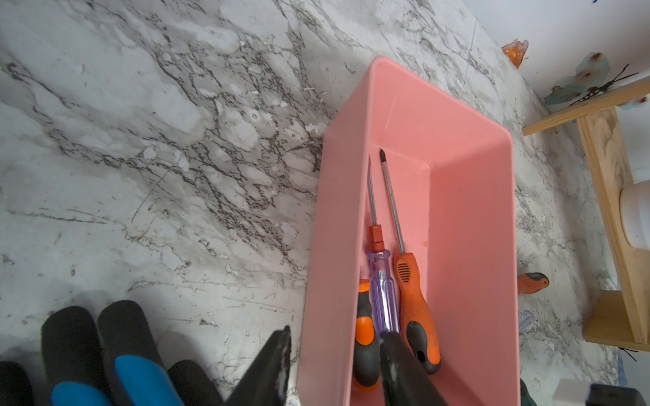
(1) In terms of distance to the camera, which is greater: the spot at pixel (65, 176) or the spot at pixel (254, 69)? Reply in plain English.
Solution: The spot at pixel (254, 69) is more distant.
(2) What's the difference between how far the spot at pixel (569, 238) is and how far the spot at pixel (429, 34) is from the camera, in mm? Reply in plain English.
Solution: The spot at pixel (569, 238) is 118 mm farther back.
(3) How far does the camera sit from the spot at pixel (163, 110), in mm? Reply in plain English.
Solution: Estimated at 167 mm.
